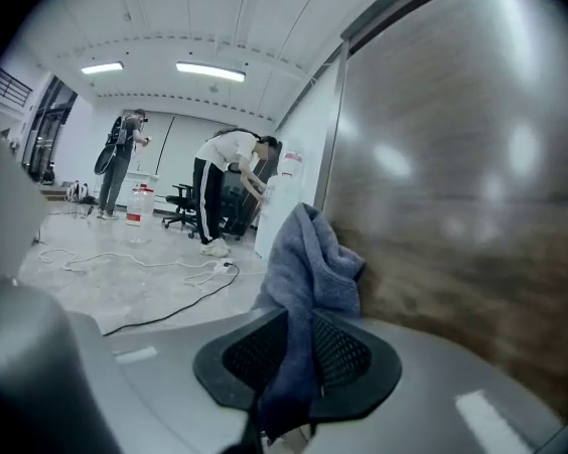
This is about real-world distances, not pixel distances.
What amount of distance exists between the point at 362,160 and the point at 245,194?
226.2 centimetres

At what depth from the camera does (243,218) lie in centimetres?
233.5

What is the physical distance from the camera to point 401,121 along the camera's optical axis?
64 millimetres

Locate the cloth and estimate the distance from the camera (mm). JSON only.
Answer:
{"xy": [308, 273], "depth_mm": 106}

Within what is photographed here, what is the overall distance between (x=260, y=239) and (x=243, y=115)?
3304 mm

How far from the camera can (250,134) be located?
3.767ft

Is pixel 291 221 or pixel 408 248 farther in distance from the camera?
pixel 291 221

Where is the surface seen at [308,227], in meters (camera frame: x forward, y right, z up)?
(0.113, 0.019, 0.000)

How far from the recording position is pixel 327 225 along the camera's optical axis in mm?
112

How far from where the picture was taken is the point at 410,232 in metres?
0.055

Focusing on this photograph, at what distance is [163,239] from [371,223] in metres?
1.808

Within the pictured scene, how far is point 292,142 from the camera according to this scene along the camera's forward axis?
142.1cm

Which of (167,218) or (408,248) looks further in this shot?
(167,218)

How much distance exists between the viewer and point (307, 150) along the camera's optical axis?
5.196 feet

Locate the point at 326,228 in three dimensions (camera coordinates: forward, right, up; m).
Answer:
(0.110, 0.032, -0.001)

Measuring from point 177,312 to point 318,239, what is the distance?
674mm

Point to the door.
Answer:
[479,233]

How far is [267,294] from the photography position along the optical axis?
0.114 metres

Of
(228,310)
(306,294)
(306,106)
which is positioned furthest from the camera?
(306,106)
